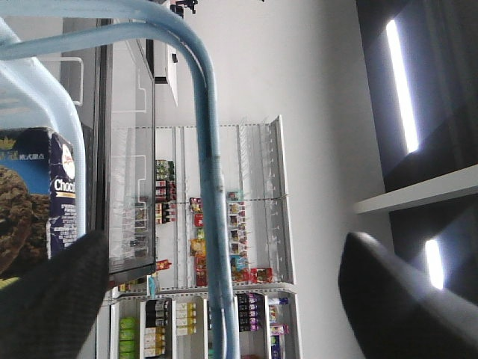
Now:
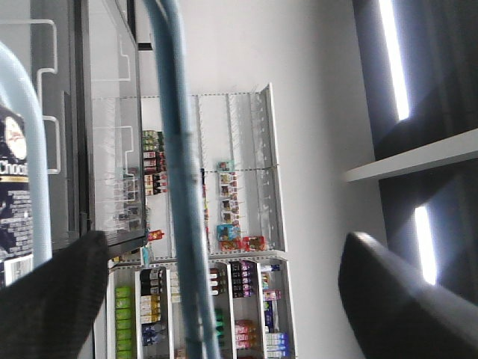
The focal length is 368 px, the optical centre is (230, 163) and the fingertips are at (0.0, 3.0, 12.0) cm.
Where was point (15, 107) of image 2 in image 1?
[65, 136]
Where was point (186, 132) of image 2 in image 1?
[215, 155]
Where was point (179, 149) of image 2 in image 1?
[210, 168]
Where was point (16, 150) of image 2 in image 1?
[68, 171]
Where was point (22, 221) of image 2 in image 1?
[69, 230]
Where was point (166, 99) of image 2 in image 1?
[200, 128]
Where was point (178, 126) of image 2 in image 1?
[210, 150]
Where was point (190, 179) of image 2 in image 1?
[218, 189]
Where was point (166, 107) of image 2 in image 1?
[200, 134]
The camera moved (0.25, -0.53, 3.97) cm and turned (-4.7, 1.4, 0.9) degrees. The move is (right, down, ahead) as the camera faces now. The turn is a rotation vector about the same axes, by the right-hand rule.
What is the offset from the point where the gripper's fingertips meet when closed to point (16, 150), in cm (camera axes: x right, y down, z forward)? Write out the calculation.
In image 1: (68, 171)
Lens distortion: small
Without the rotation = (68, 171) rotated by (4.7, -1.4, -0.9) degrees = (57, 143)
Shift in x = 57 − 16 = 41 px
Pixels from centre = 57 − 230 = -173 px
Depth = (focal length × move right − pixels from centre × move ahead) ÷ shift = (368 × 0.25 − (-173) × 3.97) ÷ 41 = (92 − (-686.81)) ÷ 41 = 778.81 ÷ 41 = 19.0 cm
Right of the camera ≈ -10.9 cm
Down from the camera ≈ -0.6 cm
From the fingertips = (right, down, depth) − fingertips = (-10.9, -0.6, 19.0) − (0.0, 3.0, 12.0) = (-10.9, -3.6, 7.0) cm
Is that point where the fingertips would close? no
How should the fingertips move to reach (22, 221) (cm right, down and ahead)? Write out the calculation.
In image 1: (69, 230)
Lens distortion: small
Without the rotation = (69, 230) rotated by (4.7, -1.4, -0.9) degrees = (61, 202)
Shift in x = 61 − 22 = 39 px
Pixels from centre = 61 − 230 = -169 px
Depth = (focal length × move right − pixels from centre × move ahead) ÷ shift = (368 × 0.25 − (-169) × 3.97) ÷ 39 = (92 − (-670.93)) ÷ 39 = 762.93 ÷ 39 = 19.6 cm
Right of the camera ≈ -10.9 cm
Down from the camera ≈ 3.1 cm
From the fingertips = (right, down, depth) − fingertips = (-10.9, 3.1, 19.6) − (0.0, 3.0, 12.0) = (-10.9, 0.1, 7.6) cm
Is that point where the fingertips would close? no
